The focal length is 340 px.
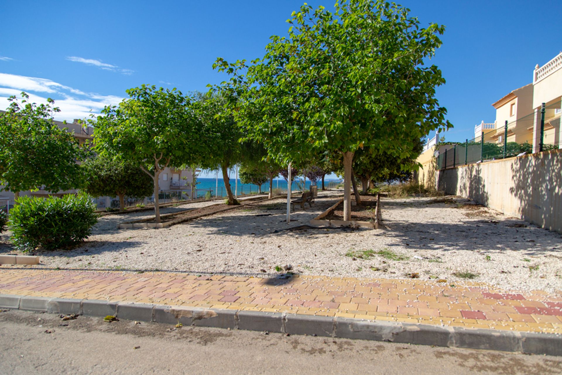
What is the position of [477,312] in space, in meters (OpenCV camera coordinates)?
(2.22, 1.40, 3.88)

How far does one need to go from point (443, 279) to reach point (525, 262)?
1799 millimetres

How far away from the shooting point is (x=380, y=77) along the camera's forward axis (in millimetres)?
7543

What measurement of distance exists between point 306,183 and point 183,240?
5368 centimetres

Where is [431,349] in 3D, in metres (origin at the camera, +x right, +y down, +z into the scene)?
(1.50, 1.61, 3.43)

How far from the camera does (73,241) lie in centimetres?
817

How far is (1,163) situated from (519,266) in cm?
1532

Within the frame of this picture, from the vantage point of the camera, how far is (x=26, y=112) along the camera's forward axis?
43.7 feet

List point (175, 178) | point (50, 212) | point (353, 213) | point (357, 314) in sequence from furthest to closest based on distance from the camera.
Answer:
point (175, 178), point (353, 213), point (50, 212), point (357, 314)

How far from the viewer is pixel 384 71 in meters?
8.00

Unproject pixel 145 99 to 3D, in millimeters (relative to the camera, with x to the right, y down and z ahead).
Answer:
(-4441, -2882, 11328)

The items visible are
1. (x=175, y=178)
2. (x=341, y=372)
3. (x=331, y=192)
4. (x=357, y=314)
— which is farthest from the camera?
(x=175, y=178)

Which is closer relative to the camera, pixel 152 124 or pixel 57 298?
pixel 57 298

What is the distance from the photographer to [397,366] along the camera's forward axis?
10.3 feet

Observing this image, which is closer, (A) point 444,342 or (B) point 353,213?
(A) point 444,342

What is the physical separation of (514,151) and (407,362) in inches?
428

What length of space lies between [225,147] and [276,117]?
4645mm

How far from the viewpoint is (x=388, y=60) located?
24.3 feet

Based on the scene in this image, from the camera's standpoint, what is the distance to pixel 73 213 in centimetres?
805

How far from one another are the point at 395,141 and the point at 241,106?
13.8 ft

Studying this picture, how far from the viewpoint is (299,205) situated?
17984 mm

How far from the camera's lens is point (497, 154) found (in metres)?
12.9

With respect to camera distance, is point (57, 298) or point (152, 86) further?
point (152, 86)
